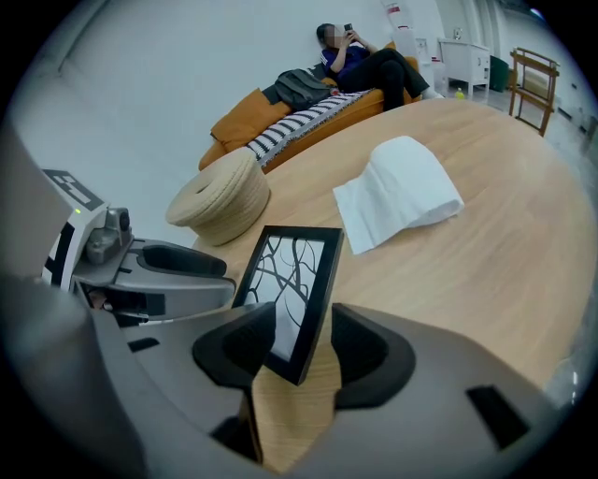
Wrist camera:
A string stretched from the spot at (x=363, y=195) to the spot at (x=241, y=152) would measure 18.9 cm.
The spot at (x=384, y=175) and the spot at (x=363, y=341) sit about 14.7 cm from each other.
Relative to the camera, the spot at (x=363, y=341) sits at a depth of 5.9 cm.
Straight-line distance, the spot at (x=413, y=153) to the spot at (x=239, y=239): 27.3 cm.
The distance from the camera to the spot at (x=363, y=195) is 15.4 cm.
